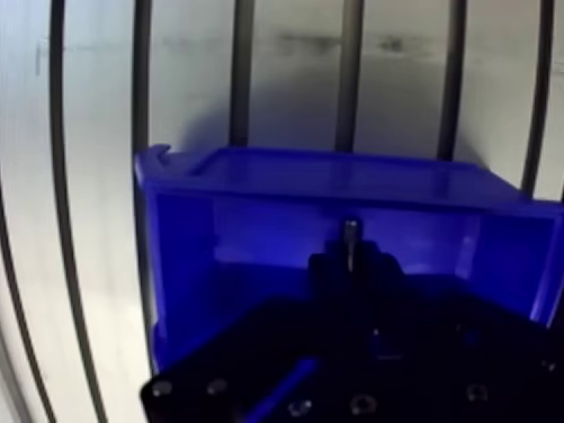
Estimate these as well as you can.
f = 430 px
depth reading for the surface at (55, 212): 22.0 cm
depth reading for the surface at (249, 129): 20.1 cm
depth reading for the surface at (114, 270): 22.9 cm
depth reading for the surface at (279, 230): 21.2 cm
depth reading for the surface at (221, 298): 21.2 cm
depth reading for the surface at (222, 167): 16.5 cm
the surface at (533, 65) distance from viewpoint: 18.0 cm
